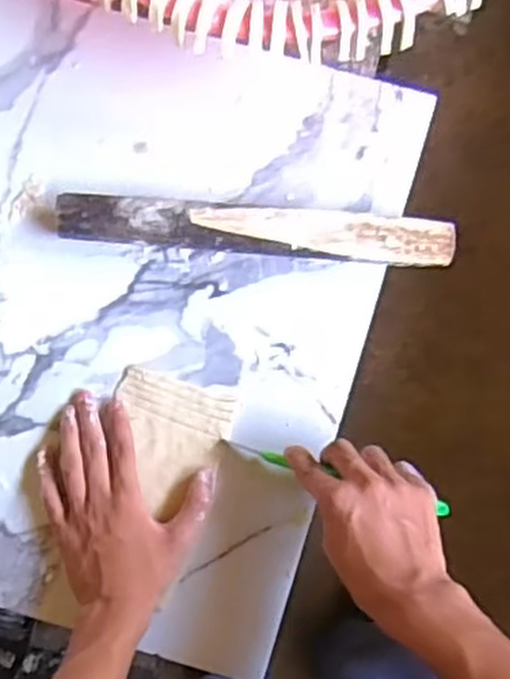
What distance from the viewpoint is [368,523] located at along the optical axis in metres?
0.504

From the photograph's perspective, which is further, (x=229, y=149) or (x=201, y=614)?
(x=229, y=149)

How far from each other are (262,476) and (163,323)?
0.148 m

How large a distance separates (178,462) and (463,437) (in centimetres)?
107.7

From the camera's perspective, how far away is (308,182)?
0.661 meters

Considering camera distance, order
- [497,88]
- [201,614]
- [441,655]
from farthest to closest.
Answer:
[497,88] > [201,614] > [441,655]

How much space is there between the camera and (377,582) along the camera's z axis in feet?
1.599

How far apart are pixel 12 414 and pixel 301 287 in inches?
10.07

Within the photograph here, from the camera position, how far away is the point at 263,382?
2.047ft

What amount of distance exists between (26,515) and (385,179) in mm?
395

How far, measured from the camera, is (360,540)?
0.501 meters

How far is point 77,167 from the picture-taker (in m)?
0.659

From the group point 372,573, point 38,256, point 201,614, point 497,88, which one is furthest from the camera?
point 497,88

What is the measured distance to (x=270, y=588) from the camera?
59.0cm

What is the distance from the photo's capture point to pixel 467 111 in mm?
1638

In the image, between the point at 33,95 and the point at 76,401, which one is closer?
the point at 76,401

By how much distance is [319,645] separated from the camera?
118.4 centimetres

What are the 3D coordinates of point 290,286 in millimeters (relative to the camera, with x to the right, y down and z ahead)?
(27, -38, 643)

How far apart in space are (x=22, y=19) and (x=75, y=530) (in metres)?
0.422

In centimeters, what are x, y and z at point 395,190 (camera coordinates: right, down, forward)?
(11.0, -11.2, 66.0)

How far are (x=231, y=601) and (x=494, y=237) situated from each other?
118.9cm

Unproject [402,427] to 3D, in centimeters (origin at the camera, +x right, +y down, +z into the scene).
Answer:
(30.1, 18.9, 160.0)

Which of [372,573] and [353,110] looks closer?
[372,573]
